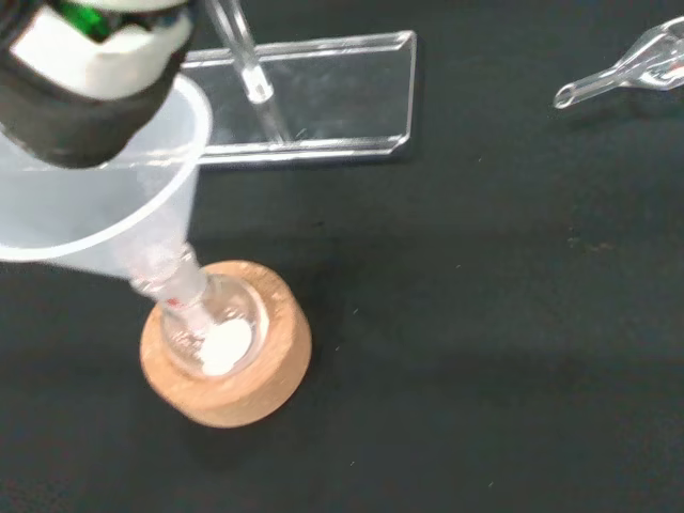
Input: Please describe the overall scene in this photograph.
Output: A small glass flask containing a white substance rests in a round wooden stand on a dark work surface, with a translucent plastic funnel inserted in its neck. Behind it lies a clear rectangular tray with a transparent rod-like item over it, and another clear glass object is partly visible at the upper right. A dark and white object, apparently part of the gripper, enters the view at the upper left.
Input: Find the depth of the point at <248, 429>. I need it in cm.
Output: 31.9 centimetres.
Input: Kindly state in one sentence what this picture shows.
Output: The picture shows a laboratory-style setup on a dark surface, in which a translucent funnel sits in a small glass flask holding white material and supported by a wooden ring.
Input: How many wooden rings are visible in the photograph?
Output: One wooden ring.
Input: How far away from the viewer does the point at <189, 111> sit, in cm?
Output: 22.5 centimetres.
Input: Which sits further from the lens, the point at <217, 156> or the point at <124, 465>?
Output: The point at <217, 156>.
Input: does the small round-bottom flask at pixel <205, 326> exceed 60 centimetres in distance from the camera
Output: No.
